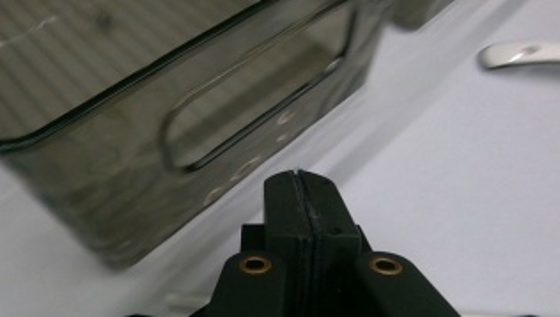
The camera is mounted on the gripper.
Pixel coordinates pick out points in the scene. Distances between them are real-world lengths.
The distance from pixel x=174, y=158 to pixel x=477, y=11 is 20.8 cm.
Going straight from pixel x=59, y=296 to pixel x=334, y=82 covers 13.8 cm.
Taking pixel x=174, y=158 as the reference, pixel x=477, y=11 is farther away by 11.9 cm.
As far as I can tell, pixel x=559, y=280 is 14.8 cm from the camera.
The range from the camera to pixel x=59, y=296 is 13.4 cm.
